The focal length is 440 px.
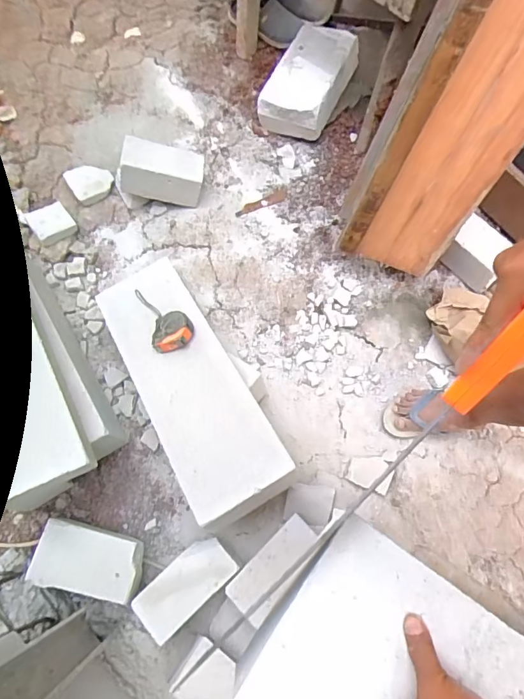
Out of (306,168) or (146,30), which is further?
(146,30)

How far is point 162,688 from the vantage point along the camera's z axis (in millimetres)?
882

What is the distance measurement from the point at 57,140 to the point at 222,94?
1.711 ft

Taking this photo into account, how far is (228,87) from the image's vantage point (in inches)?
54.93

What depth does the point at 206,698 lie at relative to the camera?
0.77 metres

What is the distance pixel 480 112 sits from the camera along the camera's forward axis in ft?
2.76

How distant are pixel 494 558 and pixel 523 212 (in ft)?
2.97

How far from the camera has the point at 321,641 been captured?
16.04 inches

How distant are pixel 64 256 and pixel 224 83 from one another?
73.8 centimetres

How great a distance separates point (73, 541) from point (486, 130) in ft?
3.80

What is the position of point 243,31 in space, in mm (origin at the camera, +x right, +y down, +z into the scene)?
(-58, -988, 1380)

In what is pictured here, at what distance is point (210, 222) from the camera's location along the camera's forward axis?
4.044ft

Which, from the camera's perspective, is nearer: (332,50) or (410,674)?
(410,674)

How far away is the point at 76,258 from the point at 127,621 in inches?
35.99

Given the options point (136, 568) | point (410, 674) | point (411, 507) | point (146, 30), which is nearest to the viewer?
point (410, 674)

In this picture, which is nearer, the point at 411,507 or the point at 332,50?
the point at 411,507

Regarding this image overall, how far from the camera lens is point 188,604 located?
0.86 meters

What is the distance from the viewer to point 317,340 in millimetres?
1211

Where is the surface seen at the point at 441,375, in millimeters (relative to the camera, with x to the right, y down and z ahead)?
(483, 69, 1194)

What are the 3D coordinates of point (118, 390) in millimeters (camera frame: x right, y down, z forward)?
(-368, 105, 1137)

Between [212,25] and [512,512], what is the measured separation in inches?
67.97

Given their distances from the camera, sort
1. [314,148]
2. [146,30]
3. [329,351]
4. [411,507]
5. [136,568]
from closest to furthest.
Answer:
[136,568], [411,507], [329,351], [314,148], [146,30]

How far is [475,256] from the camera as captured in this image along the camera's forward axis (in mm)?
1160
